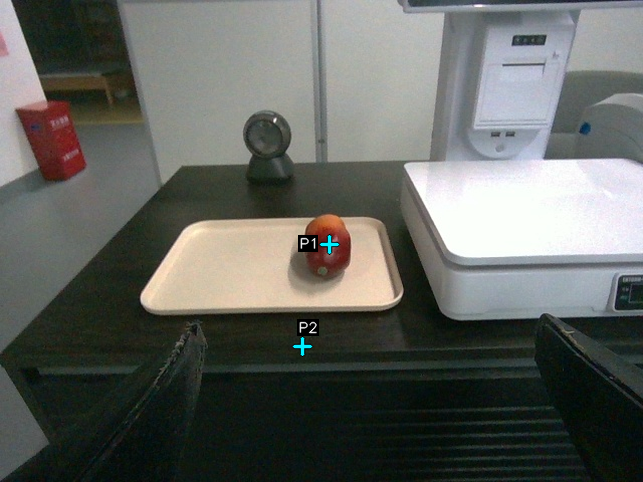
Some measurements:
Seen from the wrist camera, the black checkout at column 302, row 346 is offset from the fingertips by 4 cm to the left.
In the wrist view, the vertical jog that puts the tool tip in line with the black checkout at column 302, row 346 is 22 cm down.
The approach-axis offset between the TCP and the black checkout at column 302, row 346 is 23 cm.
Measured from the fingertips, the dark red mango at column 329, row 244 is 39 cm away.
